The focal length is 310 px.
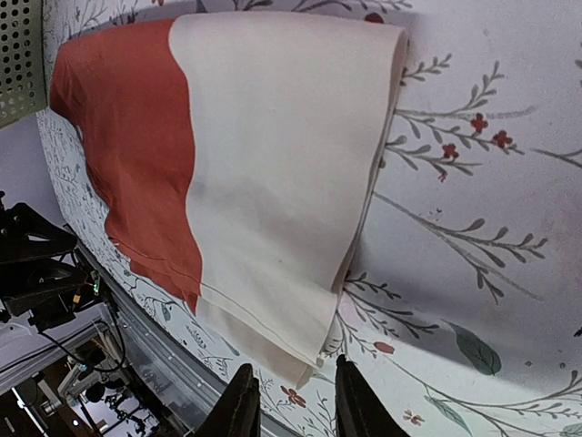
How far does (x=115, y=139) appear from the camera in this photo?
6.34 inches

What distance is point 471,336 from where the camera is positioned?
80 millimetres

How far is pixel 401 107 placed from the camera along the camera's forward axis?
7.0 centimetres

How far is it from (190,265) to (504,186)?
14.3 centimetres

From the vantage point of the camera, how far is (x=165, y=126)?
12.3 centimetres

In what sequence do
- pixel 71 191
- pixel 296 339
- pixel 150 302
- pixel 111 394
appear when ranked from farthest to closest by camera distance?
1. pixel 111 394
2. pixel 71 191
3. pixel 150 302
4. pixel 296 339

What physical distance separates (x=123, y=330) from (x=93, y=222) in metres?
0.292

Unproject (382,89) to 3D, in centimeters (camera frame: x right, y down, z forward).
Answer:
(2.1, -3.0, 6.8)

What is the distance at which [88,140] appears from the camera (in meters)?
0.208

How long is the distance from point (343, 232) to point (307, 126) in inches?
1.34

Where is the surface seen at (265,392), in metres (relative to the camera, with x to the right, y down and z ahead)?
(-0.019, 0.122, 0.192)

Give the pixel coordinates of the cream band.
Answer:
(273, 164)

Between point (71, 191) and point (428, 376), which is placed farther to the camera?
point (71, 191)

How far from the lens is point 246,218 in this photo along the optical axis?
11.4 centimetres

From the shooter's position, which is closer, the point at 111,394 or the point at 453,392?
the point at 453,392

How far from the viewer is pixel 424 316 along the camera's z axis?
0.290ft

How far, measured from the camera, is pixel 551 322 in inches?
2.41

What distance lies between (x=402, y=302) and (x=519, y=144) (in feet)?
0.194
